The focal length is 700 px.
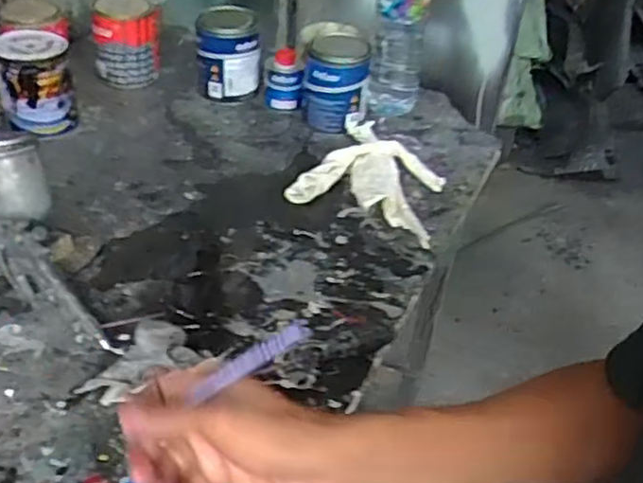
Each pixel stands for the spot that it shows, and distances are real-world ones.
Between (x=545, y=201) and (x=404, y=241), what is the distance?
1.916m

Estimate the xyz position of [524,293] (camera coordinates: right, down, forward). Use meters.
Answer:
(0.672, 0.171, 2.309)

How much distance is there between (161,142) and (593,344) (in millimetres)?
1605

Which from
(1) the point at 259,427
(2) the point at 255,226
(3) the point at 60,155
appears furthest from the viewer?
(3) the point at 60,155

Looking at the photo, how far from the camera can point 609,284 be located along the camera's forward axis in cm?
234.2

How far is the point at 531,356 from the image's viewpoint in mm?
2125

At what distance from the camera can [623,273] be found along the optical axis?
2374 millimetres

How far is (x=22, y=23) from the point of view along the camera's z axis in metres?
1.102

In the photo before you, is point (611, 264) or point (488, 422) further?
point (611, 264)

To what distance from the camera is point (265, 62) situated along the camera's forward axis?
1180 millimetres

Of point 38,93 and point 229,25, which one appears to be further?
point 229,25

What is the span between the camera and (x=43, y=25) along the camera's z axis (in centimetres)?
110.0

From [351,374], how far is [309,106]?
1.850ft

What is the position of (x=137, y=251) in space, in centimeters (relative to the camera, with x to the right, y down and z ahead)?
(-23.8, 1.3, 90.3)

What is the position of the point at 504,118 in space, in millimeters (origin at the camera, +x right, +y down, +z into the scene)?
(708, -473, 2703)

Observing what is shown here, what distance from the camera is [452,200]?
1.032m

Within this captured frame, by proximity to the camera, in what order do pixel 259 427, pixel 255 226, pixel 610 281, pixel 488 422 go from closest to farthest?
pixel 259 427
pixel 488 422
pixel 255 226
pixel 610 281

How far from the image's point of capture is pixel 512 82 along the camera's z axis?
2.597 meters

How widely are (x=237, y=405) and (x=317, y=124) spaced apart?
832mm

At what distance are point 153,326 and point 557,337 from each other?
173.2cm

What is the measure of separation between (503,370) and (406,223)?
1262 mm

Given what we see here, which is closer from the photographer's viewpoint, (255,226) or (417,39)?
(255,226)

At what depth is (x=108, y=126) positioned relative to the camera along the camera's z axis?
1.137 m
